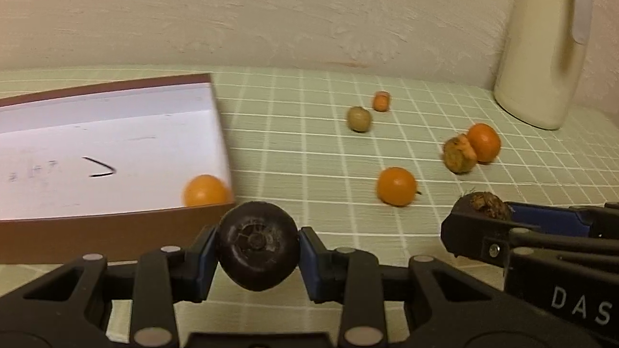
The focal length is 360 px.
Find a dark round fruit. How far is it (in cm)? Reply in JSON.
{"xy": [258, 247], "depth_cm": 13.5}
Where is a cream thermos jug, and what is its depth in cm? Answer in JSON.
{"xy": [549, 27], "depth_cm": 33.2}
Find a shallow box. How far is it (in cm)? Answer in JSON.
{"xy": [53, 176], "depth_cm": 29.4}
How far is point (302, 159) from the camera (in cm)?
33.2
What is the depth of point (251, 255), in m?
0.134
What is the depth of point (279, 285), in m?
0.216
